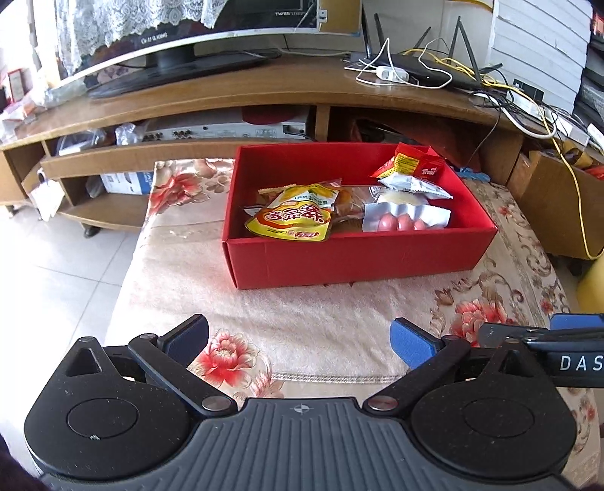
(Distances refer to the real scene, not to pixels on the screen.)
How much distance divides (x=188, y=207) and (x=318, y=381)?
28.4 cm

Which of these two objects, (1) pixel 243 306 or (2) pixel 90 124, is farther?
(2) pixel 90 124

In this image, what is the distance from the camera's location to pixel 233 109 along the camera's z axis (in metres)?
0.454

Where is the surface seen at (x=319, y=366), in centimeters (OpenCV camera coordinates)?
(1.5, 9.5, 23.0)

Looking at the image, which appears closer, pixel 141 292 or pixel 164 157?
pixel 141 292

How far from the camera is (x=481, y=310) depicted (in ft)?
0.864

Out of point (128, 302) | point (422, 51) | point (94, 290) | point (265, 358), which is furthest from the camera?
point (94, 290)

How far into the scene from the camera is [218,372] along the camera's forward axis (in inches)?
8.73

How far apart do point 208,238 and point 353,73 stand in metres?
0.405

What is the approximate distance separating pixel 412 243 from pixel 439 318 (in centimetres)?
8.6

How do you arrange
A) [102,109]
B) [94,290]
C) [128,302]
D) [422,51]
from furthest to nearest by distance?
[94,290], [422,51], [102,109], [128,302]

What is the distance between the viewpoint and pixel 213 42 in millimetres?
613

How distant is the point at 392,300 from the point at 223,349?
0.171m

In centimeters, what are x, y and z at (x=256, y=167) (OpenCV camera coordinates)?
(-6.2, -12.1, 37.1)

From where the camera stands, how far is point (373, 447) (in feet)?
0.151

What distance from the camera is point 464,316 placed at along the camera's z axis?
0.851 ft

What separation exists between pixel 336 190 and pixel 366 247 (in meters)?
0.126

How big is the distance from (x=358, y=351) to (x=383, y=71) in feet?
1.512

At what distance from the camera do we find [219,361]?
0.228 meters

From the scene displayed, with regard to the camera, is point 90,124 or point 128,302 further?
point 90,124

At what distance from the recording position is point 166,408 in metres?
0.054

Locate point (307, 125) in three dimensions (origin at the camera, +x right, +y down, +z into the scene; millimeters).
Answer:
(11, -213, 431)

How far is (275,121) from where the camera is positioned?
1.376 feet
